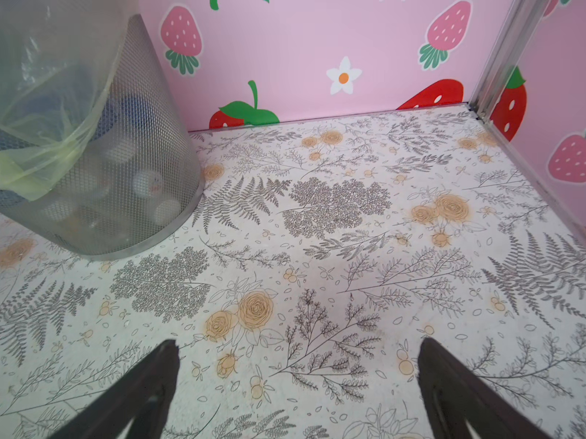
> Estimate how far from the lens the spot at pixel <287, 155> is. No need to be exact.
About 42 centimetres
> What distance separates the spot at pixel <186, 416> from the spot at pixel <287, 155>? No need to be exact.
About 34 centimetres
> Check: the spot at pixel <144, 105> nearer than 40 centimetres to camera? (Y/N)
Y
